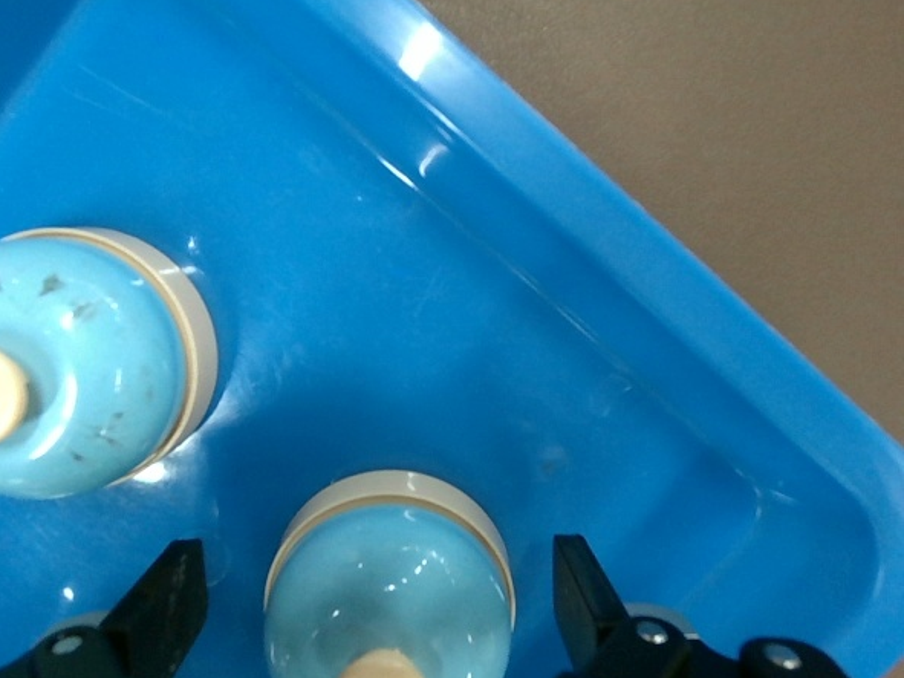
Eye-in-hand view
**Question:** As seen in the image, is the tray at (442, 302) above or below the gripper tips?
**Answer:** above

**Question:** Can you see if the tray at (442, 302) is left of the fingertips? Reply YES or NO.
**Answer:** NO

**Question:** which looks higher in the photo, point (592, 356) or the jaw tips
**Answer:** point (592, 356)

